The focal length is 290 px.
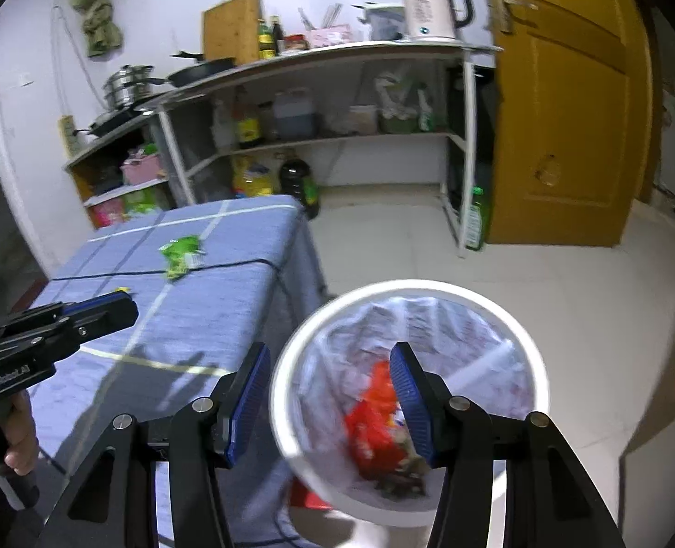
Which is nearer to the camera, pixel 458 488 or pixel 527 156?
pixel 458 488

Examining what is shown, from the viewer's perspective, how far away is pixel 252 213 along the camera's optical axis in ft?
1.496

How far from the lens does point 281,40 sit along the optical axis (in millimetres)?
869

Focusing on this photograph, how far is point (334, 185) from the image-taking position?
1342mm

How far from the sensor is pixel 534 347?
0.703 feet

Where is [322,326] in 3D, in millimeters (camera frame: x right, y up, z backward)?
(-15, -53, -283)

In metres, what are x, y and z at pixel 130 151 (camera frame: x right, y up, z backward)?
(-0.871, 0.528, -0.888)

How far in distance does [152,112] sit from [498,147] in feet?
3.907

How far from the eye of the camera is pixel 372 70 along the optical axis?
3.191ft

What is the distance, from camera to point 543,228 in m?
0.909

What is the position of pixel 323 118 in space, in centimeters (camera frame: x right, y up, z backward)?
(-5.0, 62.4, -101.7)

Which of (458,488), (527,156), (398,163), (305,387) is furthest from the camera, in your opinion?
(398,163)

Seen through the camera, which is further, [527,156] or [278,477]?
[527,156]

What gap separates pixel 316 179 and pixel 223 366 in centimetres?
122.4

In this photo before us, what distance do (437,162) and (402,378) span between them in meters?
1.307

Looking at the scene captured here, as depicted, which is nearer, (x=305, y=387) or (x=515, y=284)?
(x=305, y=387)

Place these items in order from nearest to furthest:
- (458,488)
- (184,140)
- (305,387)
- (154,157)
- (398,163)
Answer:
1. (458,488)
2. (305,387)
3. (154,157)
4. (184,140)
5. (398,163)

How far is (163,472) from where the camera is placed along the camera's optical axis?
0.484 feet

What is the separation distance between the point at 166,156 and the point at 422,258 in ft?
3.328

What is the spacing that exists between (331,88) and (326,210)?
59.1 cm

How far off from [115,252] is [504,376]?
0.661 meters

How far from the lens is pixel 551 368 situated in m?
0.573

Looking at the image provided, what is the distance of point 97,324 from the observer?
11.1cm
